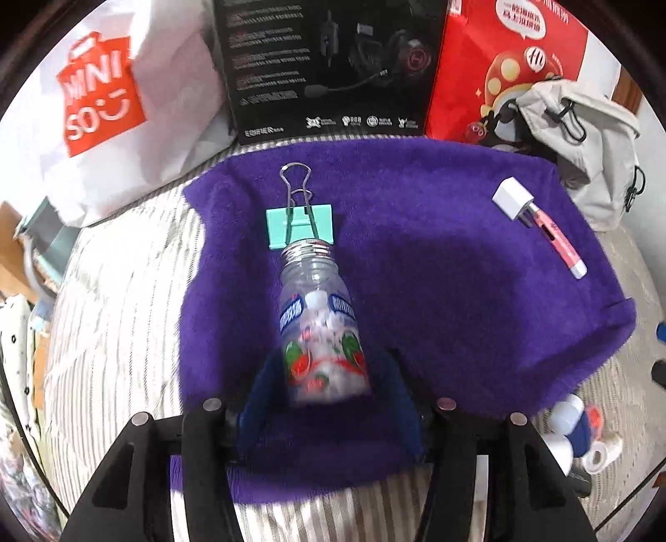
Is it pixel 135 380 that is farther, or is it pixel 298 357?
pixel 135 380

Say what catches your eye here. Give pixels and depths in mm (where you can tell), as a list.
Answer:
- purple towel [457,313]: 143 mm
- teal binder clip [300,227]: 157 mm
- clear bottle [318,321]

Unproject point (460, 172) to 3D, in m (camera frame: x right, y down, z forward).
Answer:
(0.120, -0.105, 0.193)

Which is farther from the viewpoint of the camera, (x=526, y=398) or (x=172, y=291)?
(x=172, y=291)

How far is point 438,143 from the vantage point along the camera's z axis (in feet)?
0.588

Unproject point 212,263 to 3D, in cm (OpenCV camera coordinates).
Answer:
(-6.2, -1.3, 12.6)

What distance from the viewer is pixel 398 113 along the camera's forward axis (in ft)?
0.725

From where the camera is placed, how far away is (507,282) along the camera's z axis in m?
0.152

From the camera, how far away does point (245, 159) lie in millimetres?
167

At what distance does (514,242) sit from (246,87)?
0.904 ft

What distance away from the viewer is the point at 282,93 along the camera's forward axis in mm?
190

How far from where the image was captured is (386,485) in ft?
0.339

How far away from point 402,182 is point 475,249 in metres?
0.080

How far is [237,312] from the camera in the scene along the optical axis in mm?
124

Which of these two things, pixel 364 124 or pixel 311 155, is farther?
pixel 364 124

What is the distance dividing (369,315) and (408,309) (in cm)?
2.4

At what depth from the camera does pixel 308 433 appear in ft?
0.337

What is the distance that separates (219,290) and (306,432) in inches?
3.15
